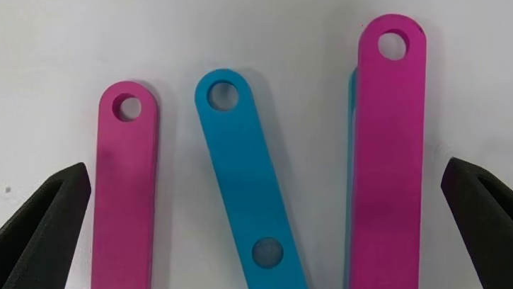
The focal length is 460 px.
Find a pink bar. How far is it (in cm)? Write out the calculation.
Pixel: (128, 136)
Edge pixels: (92, 259), (151, 262)
Size in the image = √((151 - 92)² + (262 - 259)²) = 59 px
True size ≈ 1.8 cm
Distance = focal length · true size / size in the image = 460 · 1.8 / 59 = 14.0 cm
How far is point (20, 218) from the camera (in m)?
0.100
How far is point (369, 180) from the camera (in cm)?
13.6
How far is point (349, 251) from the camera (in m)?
0.139
